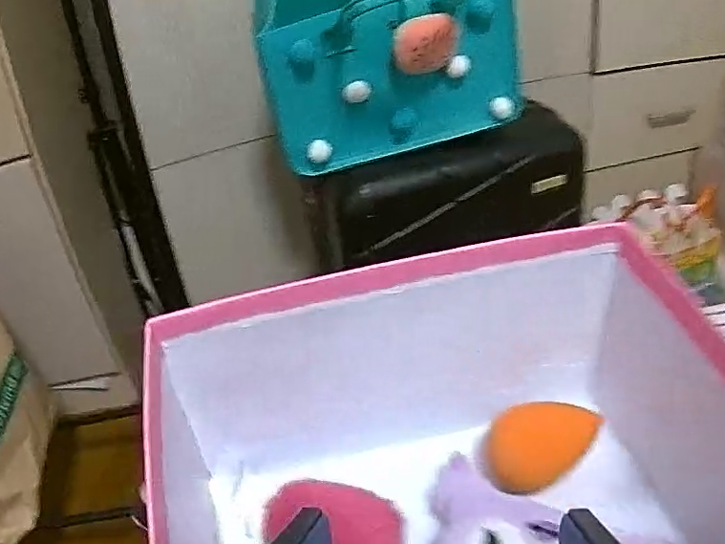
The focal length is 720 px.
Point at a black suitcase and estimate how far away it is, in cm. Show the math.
Location: (512, 180)
Opposite edges: (308, 209), (584, 158)
Size in the image = √((584 - 308)² + (209 - 158)²) = 281 px
Physical size ≈ 36.2 cm
Depth = focal length × physical size / size in the image = 720 × 36.2 / 281 = 92.8 cm
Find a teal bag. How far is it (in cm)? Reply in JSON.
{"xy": [390, 58], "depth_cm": 74.2}
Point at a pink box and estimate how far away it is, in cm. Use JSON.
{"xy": [373, 374], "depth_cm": 31.2}
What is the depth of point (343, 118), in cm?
77.2
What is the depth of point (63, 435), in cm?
122.2
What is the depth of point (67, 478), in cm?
115.5
